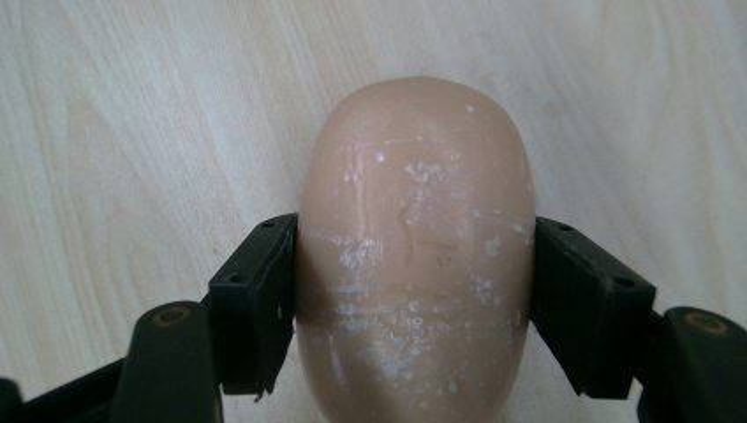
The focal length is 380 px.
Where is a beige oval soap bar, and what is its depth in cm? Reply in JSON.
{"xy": [416, 217], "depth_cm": 7.4}
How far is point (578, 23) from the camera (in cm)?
12.7
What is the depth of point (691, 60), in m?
0.127
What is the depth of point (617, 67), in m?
0.126
